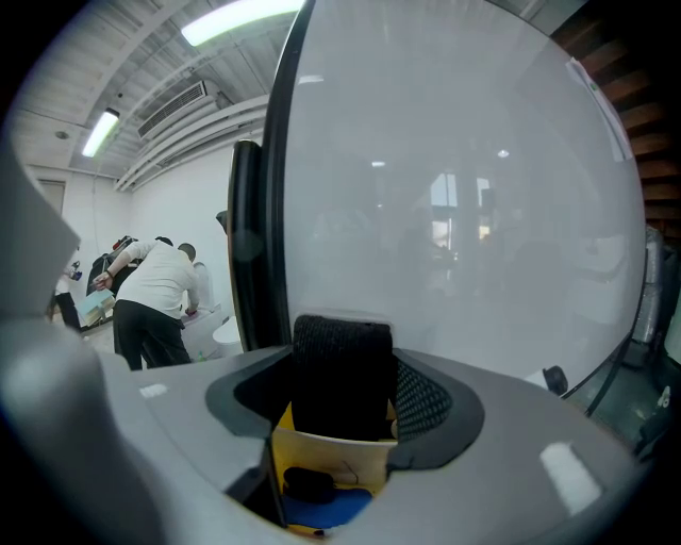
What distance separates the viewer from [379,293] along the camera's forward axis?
0.099 meters

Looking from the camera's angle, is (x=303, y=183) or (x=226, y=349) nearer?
(x=303, y=183)

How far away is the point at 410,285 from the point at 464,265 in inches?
1.53

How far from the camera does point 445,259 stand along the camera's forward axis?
0.297 feet

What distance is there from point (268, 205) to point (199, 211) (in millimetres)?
2677

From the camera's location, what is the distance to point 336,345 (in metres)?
0.091

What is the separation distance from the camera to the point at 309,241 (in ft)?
0.327

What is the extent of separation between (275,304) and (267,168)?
0.096 m

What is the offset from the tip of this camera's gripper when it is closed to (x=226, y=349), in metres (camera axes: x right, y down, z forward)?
(-0.882, 0.553, 0.888)

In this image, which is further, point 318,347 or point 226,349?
point 226,349

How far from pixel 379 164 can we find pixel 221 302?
8.045ft

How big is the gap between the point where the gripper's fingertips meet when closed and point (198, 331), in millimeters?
1948

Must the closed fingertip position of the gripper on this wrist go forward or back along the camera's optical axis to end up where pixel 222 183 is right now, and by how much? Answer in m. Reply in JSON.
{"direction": "forward", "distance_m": 1.565}

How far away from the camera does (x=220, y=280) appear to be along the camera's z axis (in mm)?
1868

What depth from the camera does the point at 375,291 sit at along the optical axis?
9.9 centimetres

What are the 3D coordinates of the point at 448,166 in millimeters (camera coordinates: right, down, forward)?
(68, -66, 81)

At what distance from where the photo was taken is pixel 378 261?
0.096m

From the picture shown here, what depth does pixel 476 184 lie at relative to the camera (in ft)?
0.262

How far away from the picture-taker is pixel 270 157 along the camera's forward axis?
9.4cm

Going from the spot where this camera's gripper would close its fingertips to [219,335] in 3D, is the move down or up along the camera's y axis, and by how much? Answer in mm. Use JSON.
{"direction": "down", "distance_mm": 480}

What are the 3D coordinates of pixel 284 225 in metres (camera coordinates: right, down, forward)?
(-0.038, -0.030, 0.100)

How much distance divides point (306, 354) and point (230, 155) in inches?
103.89

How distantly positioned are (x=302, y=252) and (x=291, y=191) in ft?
0.137

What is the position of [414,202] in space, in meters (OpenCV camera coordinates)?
(0.043, -0.041, 0.088)
